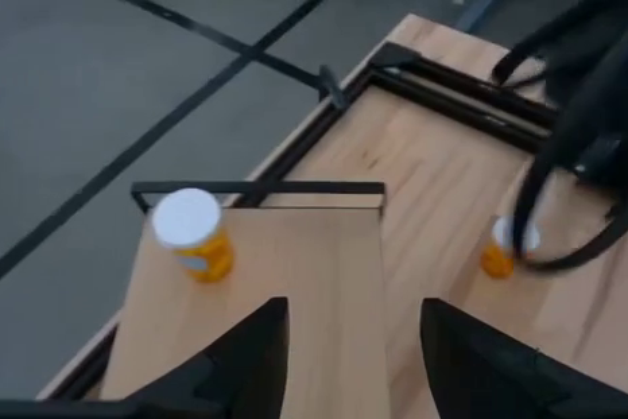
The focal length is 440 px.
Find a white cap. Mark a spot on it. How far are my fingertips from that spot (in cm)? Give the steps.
Where the fingertips would meet: pixel (362, 322), depth ≈ 11.0 cm
White cap: pixel (186, 216), depth ≈ 28.6 cm
Forward = object depth − fingertip depth = 28.6 − 11.0 = 17.6 cm
Right of the fingertips ≈ -9.9 cm
Down from the fingertips ≈ -3.9 cm
Total distance = √(forward² + right² + down²) = √(17.6² + (-9.9)² + (-3.9)²) = 20.6 cm
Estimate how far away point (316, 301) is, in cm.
32.6
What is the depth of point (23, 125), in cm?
183.3
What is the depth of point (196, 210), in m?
0.288
